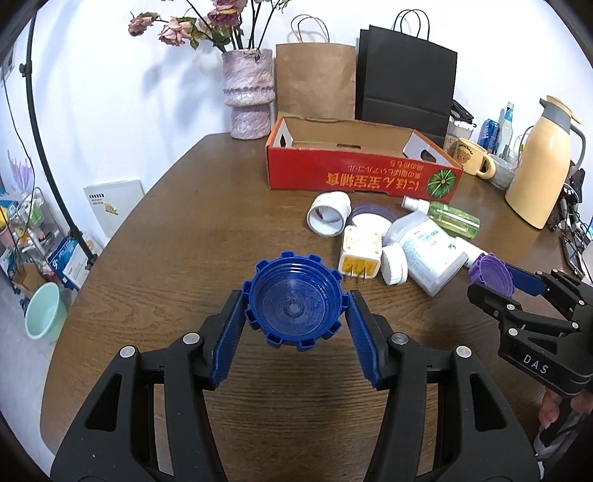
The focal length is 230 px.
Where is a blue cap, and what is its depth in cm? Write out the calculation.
Position in the image: (297, 301)
Opposite edges: (243, 293), (345, 308)
Apparent size = √((345 - 243)² + (308 - 293)²) = 103 px
Real size ≈ 5.1 cm
Depth = focal length × real size / apparent size = 230 × 5.1 / 103 = 11.4 cm
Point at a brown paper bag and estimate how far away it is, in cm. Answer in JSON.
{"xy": [315, 76], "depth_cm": 46.6}
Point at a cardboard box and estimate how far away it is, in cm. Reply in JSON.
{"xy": [314, 154], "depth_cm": 30.2}
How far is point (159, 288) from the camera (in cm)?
20.5
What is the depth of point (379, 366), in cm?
6.2
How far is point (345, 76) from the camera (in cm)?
46.1
